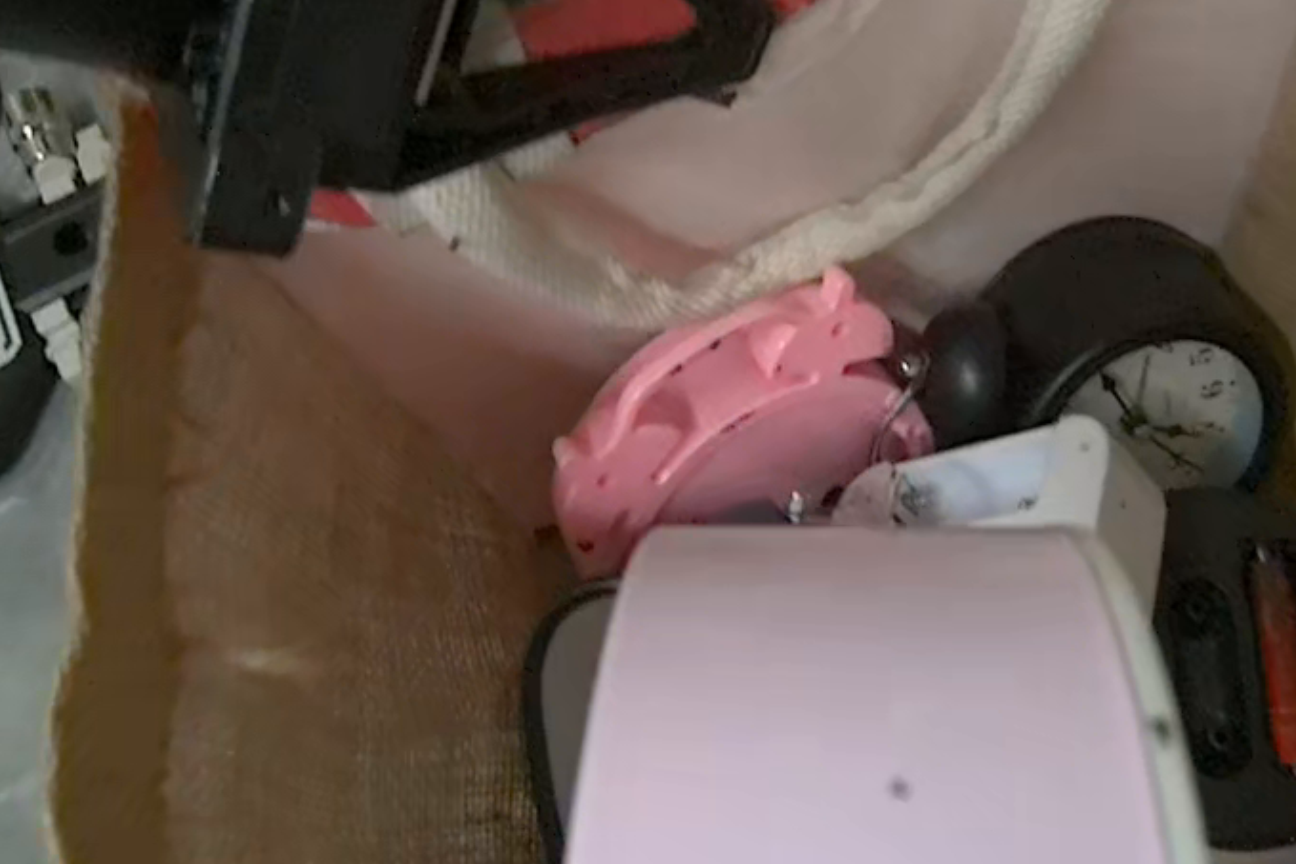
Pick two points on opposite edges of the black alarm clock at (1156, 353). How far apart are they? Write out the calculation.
Actual size ≈ 9.6 cm
Endpoints: (945, 311), (1291, 380)
Apparent size = √((1291 - 945)² + (380 - 311)²) = 353 px
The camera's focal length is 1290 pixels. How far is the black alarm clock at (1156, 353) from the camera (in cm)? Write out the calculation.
Distance = focal length · actual size / apparent size = 1290 · 9.6 / 353 = 35.1 cm
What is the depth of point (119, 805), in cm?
18.5
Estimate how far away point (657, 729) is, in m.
0.080
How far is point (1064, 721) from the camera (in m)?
0.079
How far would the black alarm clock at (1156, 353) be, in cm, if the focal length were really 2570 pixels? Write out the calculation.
Distance = focal length · actual size / apparent size = 2570 · 9.6 / 353 = 69.9 cm
